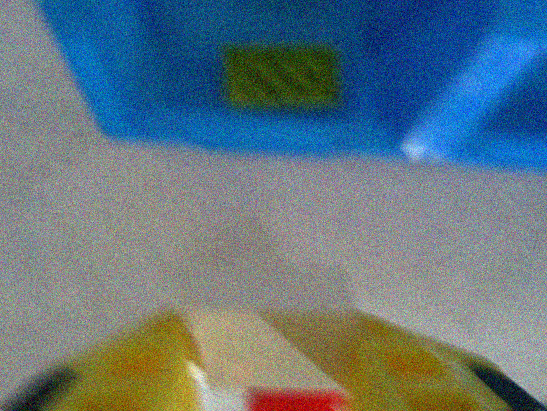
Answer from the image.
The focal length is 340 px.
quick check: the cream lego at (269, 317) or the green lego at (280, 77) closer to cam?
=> The cream lego
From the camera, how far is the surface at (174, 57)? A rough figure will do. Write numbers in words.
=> Twenty centimetres
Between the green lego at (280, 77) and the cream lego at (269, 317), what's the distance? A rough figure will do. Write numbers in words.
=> Fifteen centimetres
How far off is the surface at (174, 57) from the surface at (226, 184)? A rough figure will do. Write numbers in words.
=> Eight centimetres
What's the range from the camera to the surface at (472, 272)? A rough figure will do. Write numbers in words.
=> Twenty-four centimetres
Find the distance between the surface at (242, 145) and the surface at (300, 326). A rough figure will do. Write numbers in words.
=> Ten centimetres
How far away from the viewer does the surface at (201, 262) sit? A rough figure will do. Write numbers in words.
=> Twenty-two centimetres
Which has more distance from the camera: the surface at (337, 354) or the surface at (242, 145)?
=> The surface at (242, 145)
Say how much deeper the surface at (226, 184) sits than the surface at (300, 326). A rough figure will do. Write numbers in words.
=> Thirteen centimetres
